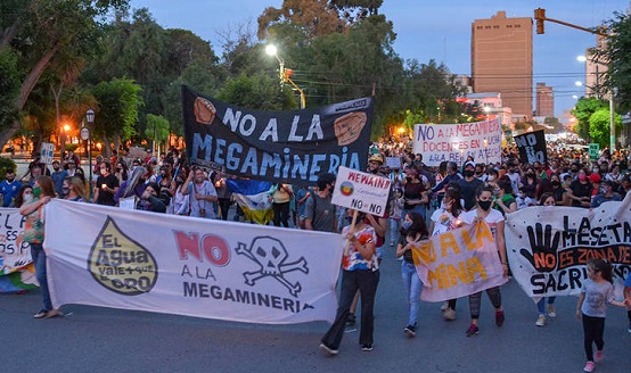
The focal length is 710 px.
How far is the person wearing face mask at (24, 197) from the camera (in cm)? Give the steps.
Edges: (31, 186), (12, 206)
Physical size ≈ 36.1 cm
Size in pixels = √((31 − 12)² + (206 − 186)²) = 28 px
Distance = focal length × physical size ÷ size in pixels = 710 × 36.1 ÷ 28 = 915.4 cm
